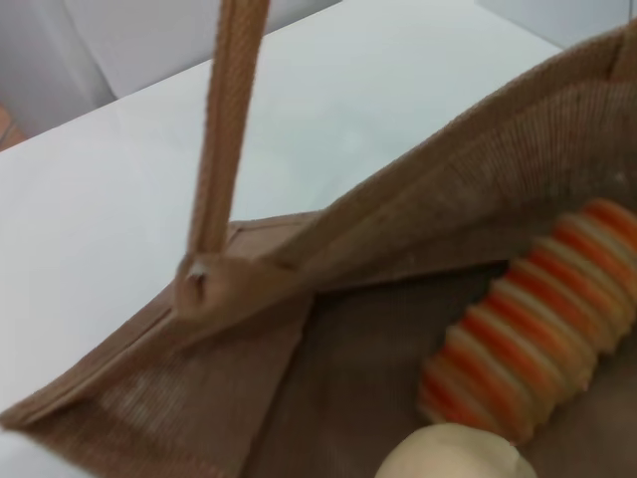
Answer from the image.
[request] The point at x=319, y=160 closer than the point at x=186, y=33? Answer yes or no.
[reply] Yes.
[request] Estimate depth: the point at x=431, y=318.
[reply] 0.362 metres.
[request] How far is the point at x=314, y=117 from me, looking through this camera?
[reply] 0.590 metres.
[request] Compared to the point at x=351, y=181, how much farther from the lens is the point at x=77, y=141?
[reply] 0.178 metres.
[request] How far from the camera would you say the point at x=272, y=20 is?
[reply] 0.763 metres.
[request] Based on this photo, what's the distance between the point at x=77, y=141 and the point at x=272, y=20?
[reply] 0.282 metres.
